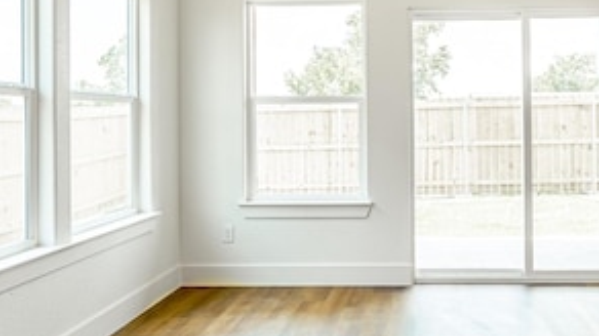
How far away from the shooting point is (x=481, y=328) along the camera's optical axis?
343 cm

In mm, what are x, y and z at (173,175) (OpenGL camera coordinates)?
(-879, -35, -4601)

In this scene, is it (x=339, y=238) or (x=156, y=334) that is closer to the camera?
(x=156, y=334)

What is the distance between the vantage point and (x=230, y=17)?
4503 millimetres

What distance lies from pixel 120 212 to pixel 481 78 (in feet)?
8.67

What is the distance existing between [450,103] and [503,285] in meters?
1.40

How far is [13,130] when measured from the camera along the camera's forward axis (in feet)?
10.2

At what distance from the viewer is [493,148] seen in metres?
4.30

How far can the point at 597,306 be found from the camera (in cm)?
368

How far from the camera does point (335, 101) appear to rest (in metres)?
4.46

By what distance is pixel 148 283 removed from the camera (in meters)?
4.26

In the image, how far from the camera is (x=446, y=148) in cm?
436

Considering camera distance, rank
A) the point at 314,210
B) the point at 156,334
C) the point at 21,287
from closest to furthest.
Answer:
the point at 21,287
the point at 156,334
the point at 314,210

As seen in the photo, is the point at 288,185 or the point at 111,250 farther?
the point at 288,185

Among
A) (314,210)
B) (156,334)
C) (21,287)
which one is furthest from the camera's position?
(314,210)

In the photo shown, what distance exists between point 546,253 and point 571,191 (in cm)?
50

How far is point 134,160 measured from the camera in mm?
4267

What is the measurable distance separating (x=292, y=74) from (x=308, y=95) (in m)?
0.20

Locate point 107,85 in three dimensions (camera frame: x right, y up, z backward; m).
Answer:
(-1.15, 0.53, -3.92)

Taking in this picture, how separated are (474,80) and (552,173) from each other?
2.97ft

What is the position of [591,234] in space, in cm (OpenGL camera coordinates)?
(221, -51, -426)

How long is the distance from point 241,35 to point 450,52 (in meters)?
1.56

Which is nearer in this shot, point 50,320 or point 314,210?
point 50,320
